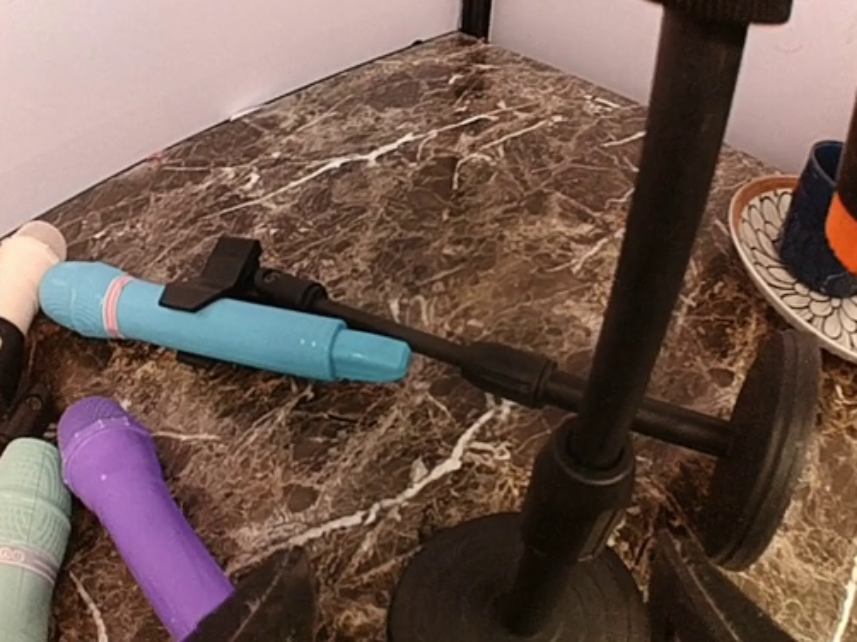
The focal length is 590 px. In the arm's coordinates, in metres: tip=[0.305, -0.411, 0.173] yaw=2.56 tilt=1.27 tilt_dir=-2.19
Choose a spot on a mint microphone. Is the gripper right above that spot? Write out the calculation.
Mint microphone: pixel (26, 506)
Where the gripper would land: below the image
Error right in the image: about -0.187 m
Error up in the image: about 0.040 m
Image right, in the arm's axes = (cos(yaw), sin(yaw)) = (cos(2.56), sin(2.56)) = (-0.836, 0.549)
Image up, in the arm's axes = (-sin(yaw), cos(yaw)) = (-0.549, -0.836)
Move = error right * image right + error up * image up = -0.187 * (-0.836, 0.549) + 0.040 * (-0.549, -0.836) = (0.134, -0.136) m
Goal = tip + move = (0.305, -0.411) + (0.134, -0.136) = (0.439, -0.547) m
Length of the move = sqrt(0.134^2 + (-0.136)^2) = 0.191 m
Lined up (within 0.02 m)? 0.191 >= 0.02, so no
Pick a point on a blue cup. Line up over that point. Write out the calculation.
Blue cup: pixel (808, 253)
Where the gripper would land: below the image
Error right in the image: about 0.248 m
Error up in the image: about 0.248 m
Image right, in the arm's axes = (cos(yaw), sin(yaw)) = (cos(2.56), sin(2.56)) = (-0.836, 0.549)
Image up, in the arm's axes = (-sin(yaw), cos(yaw)) = (-0.549, -0.836)
Move = error right * image right + error up * image up = 0.248 * (-0.836, 0.549) + 0.248 * (-0.549, -0.836) = (-0.343, -0.071) m
Goal = tip + move = (0.305, -0.411) + (-0.343, -0.071) = (-0.038, -0.482) m
Length of the move = sqrt((-0.343)^2 + (-0.071)^2) = 0.350 m
Lined up to begin with (within 0.02 m)? 0.350 >= 0.02, so no
